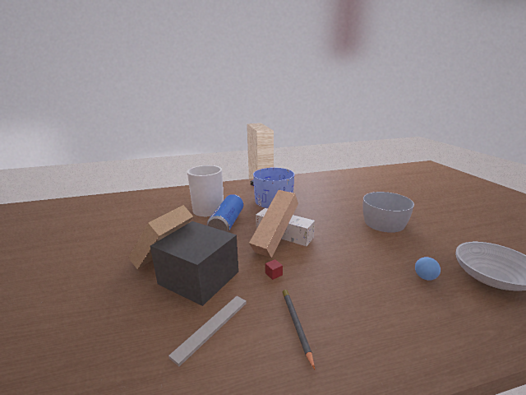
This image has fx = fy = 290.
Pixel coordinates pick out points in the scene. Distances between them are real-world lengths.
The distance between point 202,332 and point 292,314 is 0.135 m.
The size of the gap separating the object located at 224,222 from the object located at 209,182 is 0.007 m.
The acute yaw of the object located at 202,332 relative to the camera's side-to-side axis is 54 degrees.
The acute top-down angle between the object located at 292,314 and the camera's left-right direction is 79 degrees.
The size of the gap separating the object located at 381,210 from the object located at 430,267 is 0.134 m.
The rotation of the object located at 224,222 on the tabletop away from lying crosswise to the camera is 79 degrees.
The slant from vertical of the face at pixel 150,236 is 0 degrees.
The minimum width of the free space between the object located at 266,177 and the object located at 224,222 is 0.058 m.
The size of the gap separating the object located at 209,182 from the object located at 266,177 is 0.088 m.
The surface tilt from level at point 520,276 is 34 degrees.
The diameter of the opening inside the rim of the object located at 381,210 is 0.110 m.
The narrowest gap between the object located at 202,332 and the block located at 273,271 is 0.072 m.
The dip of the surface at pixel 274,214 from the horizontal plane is 31 degrees.
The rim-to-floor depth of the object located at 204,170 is 0.109 m.
